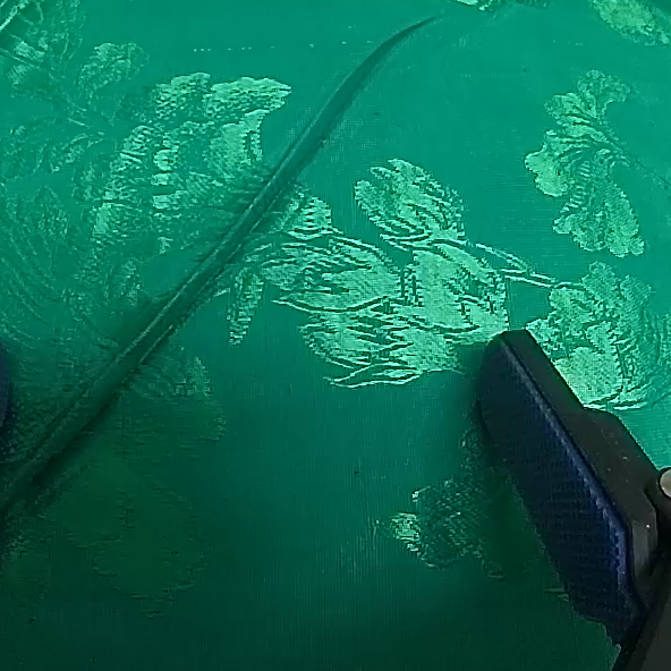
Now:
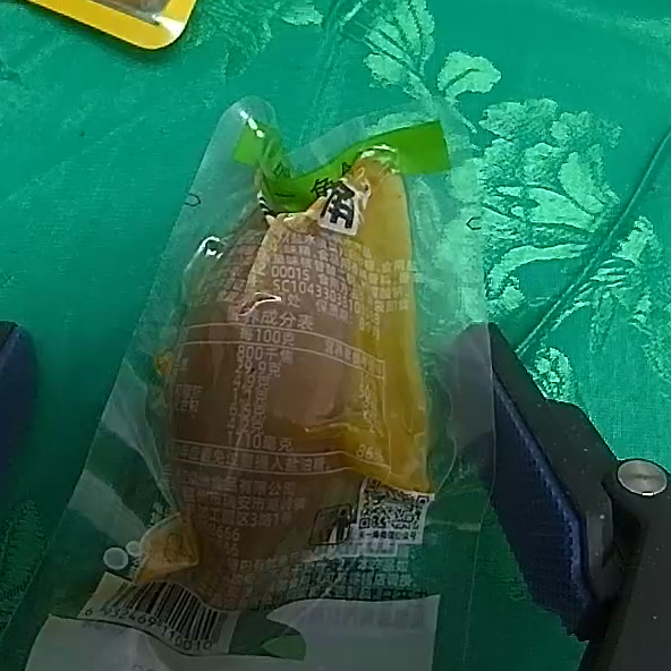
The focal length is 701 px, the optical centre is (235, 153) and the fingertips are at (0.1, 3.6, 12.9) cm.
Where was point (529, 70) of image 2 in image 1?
[185, 45]
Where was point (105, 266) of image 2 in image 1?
out of view
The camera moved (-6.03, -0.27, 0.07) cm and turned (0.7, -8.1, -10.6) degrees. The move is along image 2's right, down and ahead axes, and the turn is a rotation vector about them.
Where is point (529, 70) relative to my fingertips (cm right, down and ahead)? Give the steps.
Match in image 1: (185, 45)
Lens distortion: too large to triangulate
Depth by eye ≈ 17.2 cm
Right of the camera ≈ 7.8 cm
Down from the camera ≈ -2.2 cm
Offset = (right, down, depth) − fingertips = (7.8, -2.2, 17.2) − (0.1, 3.6, 12.9) = (7.7, -5.8, 4.3) cm
Between the fingers? no
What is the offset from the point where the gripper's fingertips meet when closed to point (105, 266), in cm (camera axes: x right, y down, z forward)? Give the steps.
Match in image 1: out of view, so can't triangulate
Depth by eye ≈ 13.8 cm
Right of the camera = (x − centre x) × depth / focal length = (105 − 235) × 13.8 / 701 = -2.6 cm
Down from the camera = (y − centre y) × depth / focal length = (266 − 153) × 13.8 / 701 = 2.2 cm
Offset = (right, down, depth) − fingertips = (-2.6, 2.2, 13.8) − (0.1, 3.6, 12.9) = (-2.7, -1.4, 0.9) cm
Between the fingers? maybe
